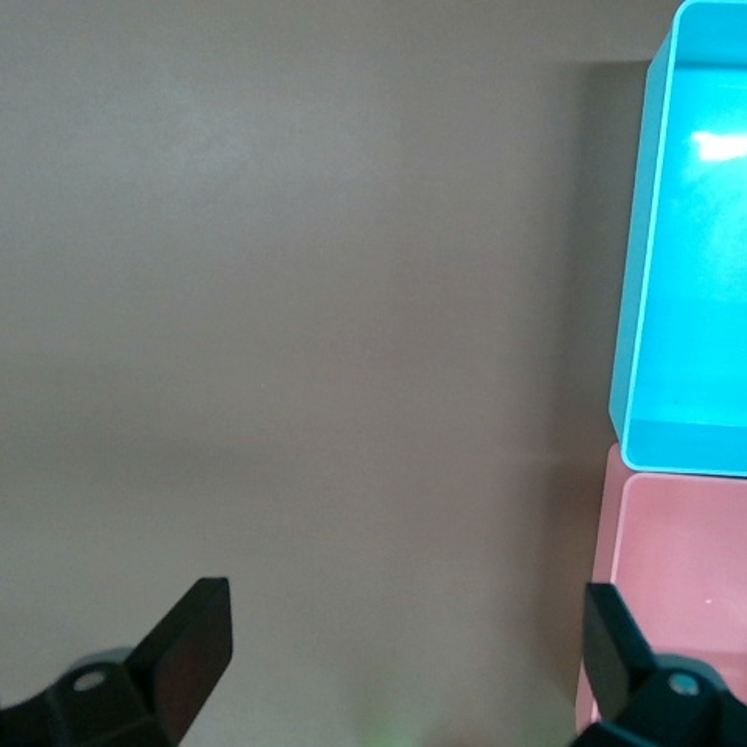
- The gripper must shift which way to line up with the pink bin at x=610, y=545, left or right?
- Relative to the gripper, the pink bin at x=610, y=545 is on the right.
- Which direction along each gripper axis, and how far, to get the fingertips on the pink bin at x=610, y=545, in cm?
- The fingertips will meet the pink bin at x=610, y=545 after a gripper-frame move of 14.5 cm to the right, 11.9 cm down and 32.0 cm forward.
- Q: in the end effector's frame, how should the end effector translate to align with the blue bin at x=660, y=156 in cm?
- For a straight-on approach to the blue bin at x=660, y=156, shift the end effector 15.3 cm to the right and 17.8 cm up.
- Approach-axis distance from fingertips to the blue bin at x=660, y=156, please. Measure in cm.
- To be level with the blue bin at x=660, y=156, the gripper must still advance 25.9 cm.
